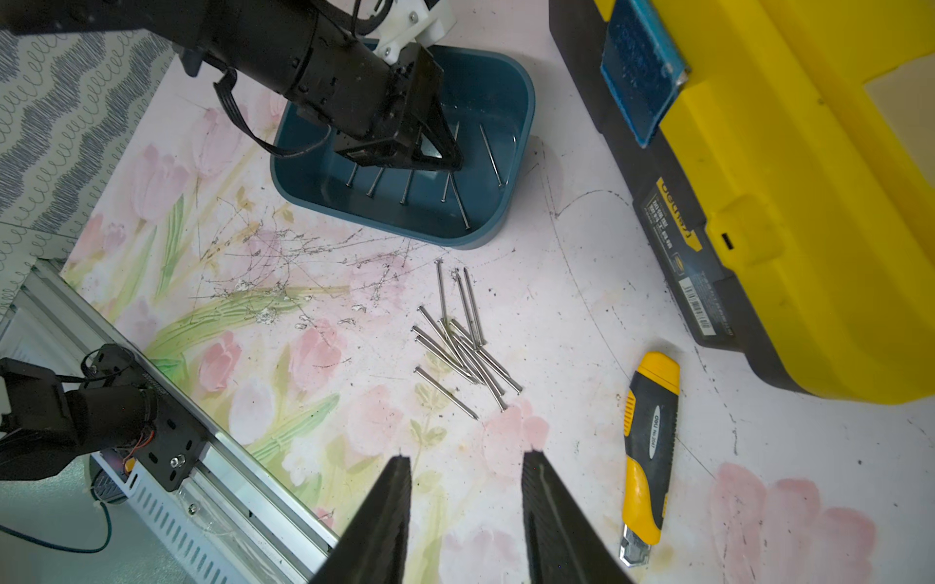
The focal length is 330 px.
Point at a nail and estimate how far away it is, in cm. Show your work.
Pixel: (420, 372)
Opposite edges: (415, 368), (478, 419)
Span in the image = √((478 - 415)² + (419 - 368)²) = 81 px
True span ≈ 7.6 cm
Depth = focal length × true span / span in the image = 330 × 7.6 / 81 = 31.0 cm
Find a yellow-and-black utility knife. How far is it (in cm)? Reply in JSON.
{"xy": [650, 414], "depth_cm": 25.6}
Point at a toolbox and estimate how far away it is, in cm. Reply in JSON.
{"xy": [780, 177], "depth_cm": 13.2}
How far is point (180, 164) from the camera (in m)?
0.446
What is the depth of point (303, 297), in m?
0.370
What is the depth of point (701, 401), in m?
0.267
